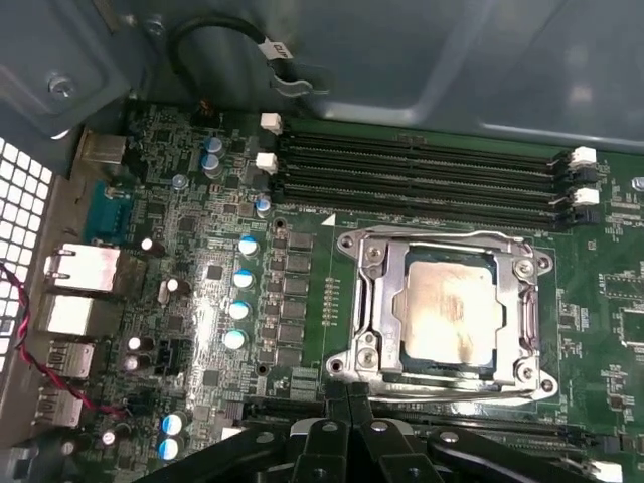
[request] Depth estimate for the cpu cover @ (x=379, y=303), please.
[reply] 17.6 cm
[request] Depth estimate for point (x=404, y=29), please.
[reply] 14.5 cm
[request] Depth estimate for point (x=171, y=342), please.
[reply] 16.8 cm
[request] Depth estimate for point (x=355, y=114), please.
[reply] 20.1 cm
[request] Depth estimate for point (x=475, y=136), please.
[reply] 20.4 cm
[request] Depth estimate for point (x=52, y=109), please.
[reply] 13.1 cm
